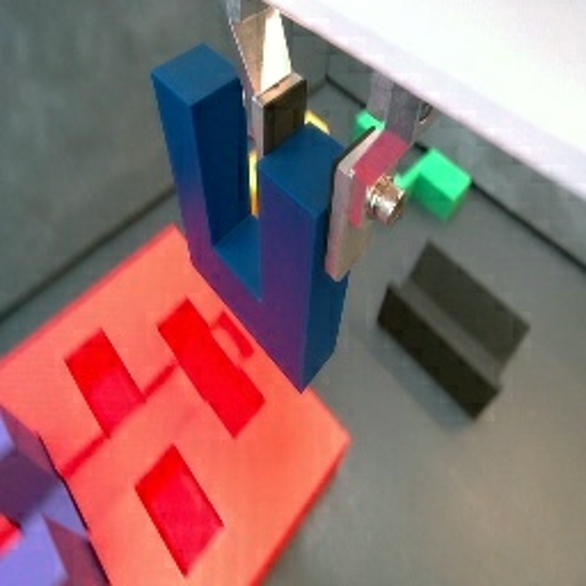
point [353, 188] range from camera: 5 inches
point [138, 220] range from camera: 17 inches
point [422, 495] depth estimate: 12 inches
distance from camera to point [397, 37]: 3 inches
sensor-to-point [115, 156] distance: 16 inches
